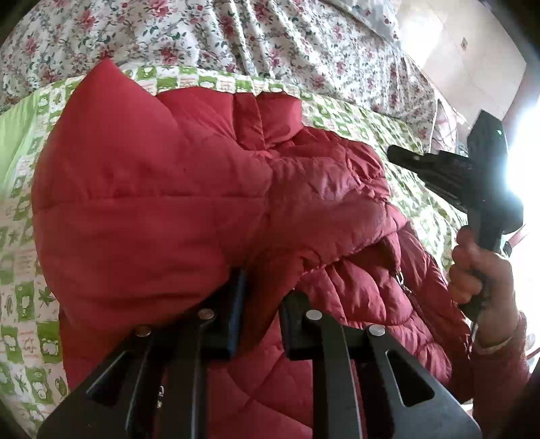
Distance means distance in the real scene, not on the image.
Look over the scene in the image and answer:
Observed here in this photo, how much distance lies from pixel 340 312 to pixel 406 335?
0.338ft

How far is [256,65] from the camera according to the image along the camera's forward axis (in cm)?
37.8

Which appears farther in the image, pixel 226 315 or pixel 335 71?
pixel 335 71

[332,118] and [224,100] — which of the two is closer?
[224,100]

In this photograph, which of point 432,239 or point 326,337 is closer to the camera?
point 326,337

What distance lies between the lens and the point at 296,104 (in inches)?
13.19

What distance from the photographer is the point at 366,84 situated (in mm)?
502

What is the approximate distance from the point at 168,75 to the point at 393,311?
51.9 centimetres

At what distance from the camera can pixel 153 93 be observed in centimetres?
30.1

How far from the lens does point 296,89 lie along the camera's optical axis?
0.425 m

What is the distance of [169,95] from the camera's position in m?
0.248

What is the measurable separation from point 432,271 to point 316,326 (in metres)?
0.292

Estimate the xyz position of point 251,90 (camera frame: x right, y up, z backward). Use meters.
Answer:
(-0.019, 0.283, -0.388)

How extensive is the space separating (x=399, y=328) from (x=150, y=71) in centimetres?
56.0

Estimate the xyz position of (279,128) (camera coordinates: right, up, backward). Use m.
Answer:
(0.032, 0.151, -0.314)

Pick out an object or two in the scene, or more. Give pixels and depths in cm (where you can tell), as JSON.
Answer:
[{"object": "red quilted puffer jacket", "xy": [189, 209]}, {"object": "green-and-white checked blanket", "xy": [357, 114], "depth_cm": 51.5}, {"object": "floral bedspread", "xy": [236, 36]}]

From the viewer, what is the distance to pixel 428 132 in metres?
0.603

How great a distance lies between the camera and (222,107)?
0.935 ft
